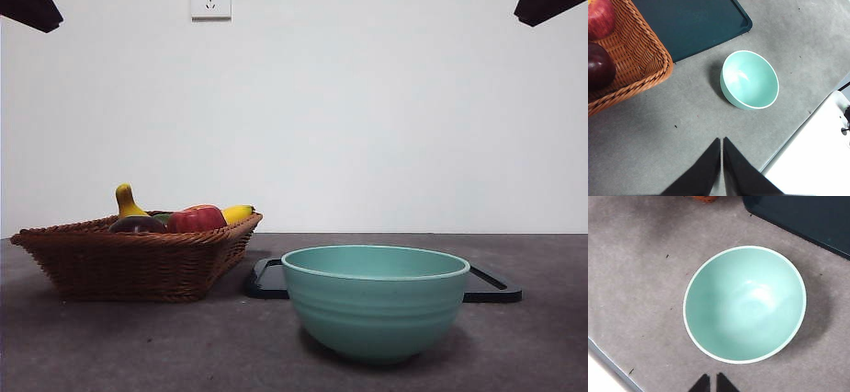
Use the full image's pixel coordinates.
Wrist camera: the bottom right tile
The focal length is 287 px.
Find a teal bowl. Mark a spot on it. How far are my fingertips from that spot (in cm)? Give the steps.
Where the fingertips would meet: at (714, 383), depth ≈ 12.3 cm
Teal bowl: at (745, 304), depth ≈ 33.2 cm
Ahead = object depth - fingertip depth = 33.2 - 12.3 = 20.9 cm
Right of the fingertips ≈ 3.9 cm
Down from the fingertips ≈ -4.1 cm
Total distance = √(ahead² + right² + down²) = √(20.9² + 3.9² + (-4.1)²) = 21.7 cm
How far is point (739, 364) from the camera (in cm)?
31.7
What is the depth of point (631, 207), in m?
0.44
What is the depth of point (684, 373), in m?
0.33
